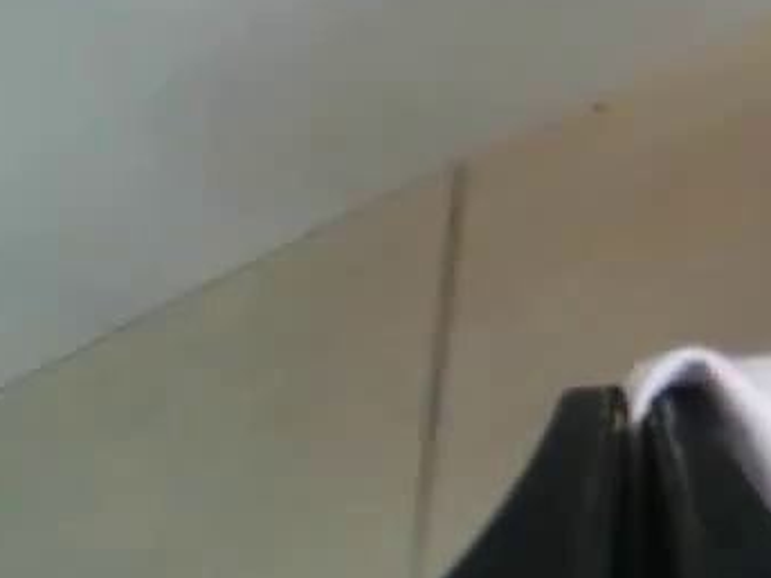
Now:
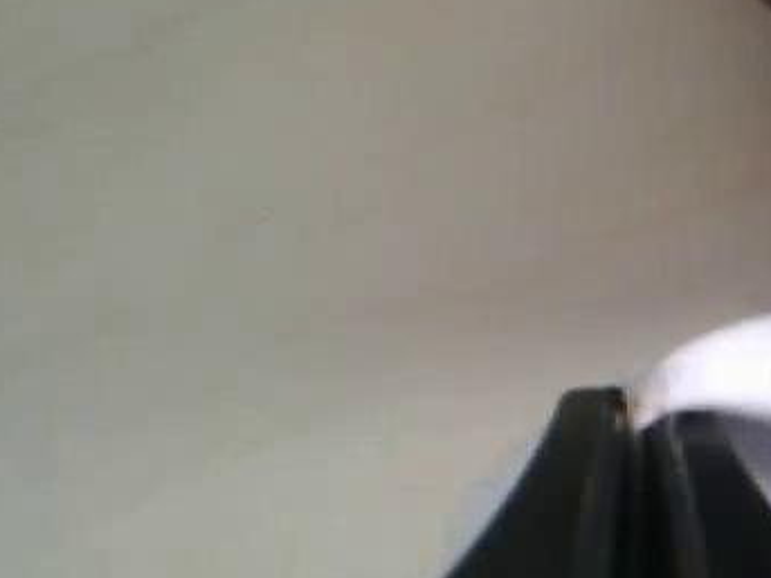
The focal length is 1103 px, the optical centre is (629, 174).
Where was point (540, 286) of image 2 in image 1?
out of view
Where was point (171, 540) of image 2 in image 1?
hidden
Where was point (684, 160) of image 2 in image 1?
out of view
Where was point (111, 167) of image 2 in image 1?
[638, 272]
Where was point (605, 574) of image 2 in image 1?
on the gripper
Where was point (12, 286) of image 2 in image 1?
[562, 354]
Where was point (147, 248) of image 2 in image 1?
[660, 334]
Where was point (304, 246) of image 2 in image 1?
out of view
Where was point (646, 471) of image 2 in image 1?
on the gripper
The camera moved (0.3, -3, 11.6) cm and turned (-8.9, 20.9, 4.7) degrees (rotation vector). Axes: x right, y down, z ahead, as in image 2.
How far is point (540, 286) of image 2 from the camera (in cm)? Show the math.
In image 1: out of view, so can't triangulate
Estimated depth ≈ 41.3 cm
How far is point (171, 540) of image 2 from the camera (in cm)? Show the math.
In image 1: hidden, so can't triangulate
Estimated depth ≈ 41.9 cm
